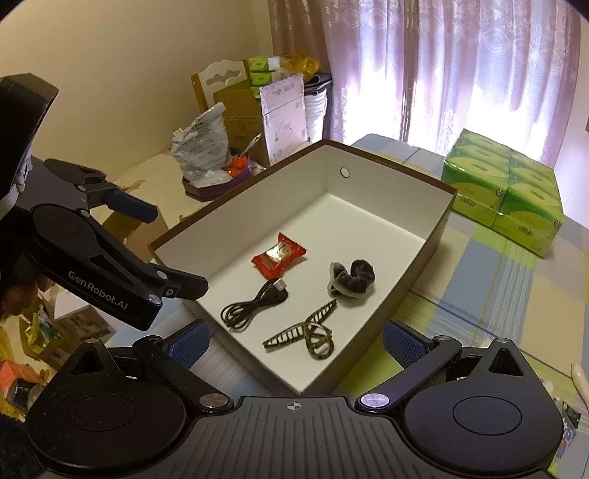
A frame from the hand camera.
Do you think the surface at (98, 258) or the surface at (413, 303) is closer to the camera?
the surface at (98, 258)
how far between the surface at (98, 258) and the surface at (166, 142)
around 66.1in
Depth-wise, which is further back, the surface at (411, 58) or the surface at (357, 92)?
the surface at (357, 92)
